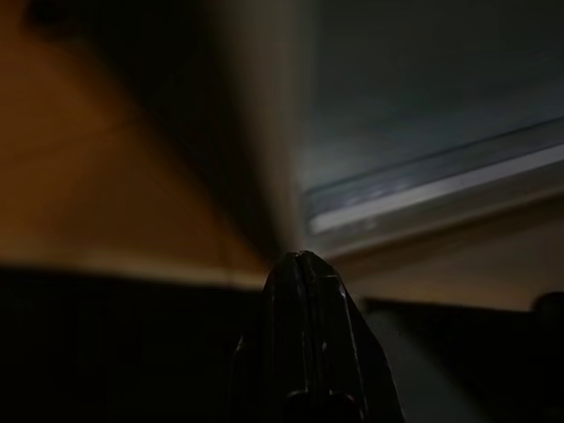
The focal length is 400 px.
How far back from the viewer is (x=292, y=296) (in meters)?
0.086

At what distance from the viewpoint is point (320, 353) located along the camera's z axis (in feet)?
0.236

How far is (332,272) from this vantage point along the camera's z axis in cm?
9.7

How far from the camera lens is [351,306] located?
0.086 m

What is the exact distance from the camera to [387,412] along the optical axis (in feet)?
0.216

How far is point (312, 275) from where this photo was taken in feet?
0.303

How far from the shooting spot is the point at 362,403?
66mm

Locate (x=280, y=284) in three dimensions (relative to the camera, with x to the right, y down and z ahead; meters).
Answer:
(0.000, 0.016, 0.090)

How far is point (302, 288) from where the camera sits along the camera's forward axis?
3.46 inches

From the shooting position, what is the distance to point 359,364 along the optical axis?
72 mm
